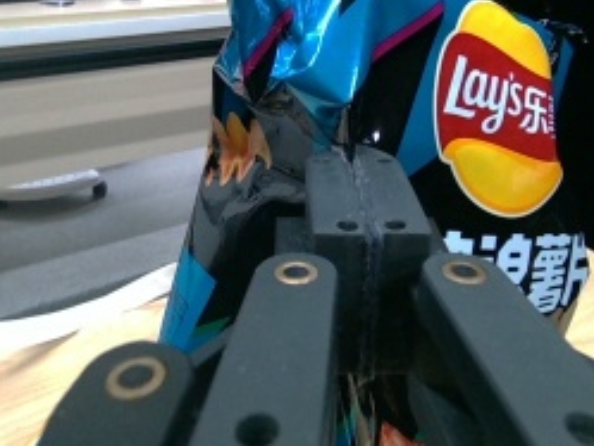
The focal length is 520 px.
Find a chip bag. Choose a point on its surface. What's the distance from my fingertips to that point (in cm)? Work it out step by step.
Where the fingertips would meet: at (338, 194), depth ≈ 11.4 cm
Chip bag: at (380, 58), depth ≈ 12.1 cm
Ahead = object depth - fingertip depth = 12.1 - 11.4 = 0.7 cm
Right of the fingertips ≈ 1.1 cm
Down from the fingertips ≈ -3.1 cm
Distance = √(ahead² + right² + down²) = √(0.7² + 1.1² + (-3.1)²) = 3.4 cm
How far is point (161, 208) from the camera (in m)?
1.801
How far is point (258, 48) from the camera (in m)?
0.127
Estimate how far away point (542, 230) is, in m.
0.145
